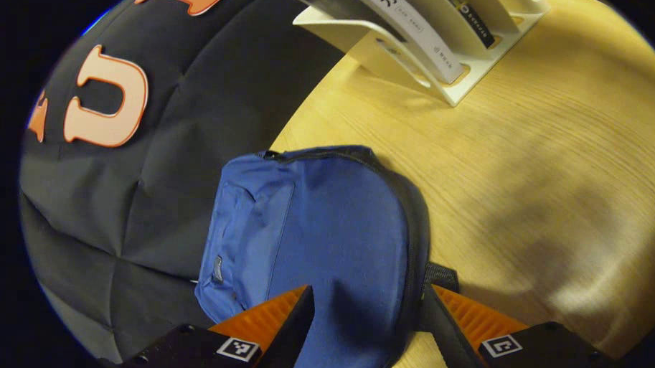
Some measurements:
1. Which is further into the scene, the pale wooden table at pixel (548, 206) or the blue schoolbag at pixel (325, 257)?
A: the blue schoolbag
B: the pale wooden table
A
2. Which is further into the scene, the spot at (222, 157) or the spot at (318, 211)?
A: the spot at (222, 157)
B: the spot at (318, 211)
A
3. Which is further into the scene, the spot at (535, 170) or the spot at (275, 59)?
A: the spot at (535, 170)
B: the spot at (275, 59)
B
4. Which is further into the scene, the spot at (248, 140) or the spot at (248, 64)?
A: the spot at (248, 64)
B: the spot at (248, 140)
B
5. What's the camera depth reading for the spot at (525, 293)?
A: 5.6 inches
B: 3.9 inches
B
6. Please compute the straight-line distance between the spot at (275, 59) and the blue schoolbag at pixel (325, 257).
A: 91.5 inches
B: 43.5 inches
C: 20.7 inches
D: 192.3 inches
C
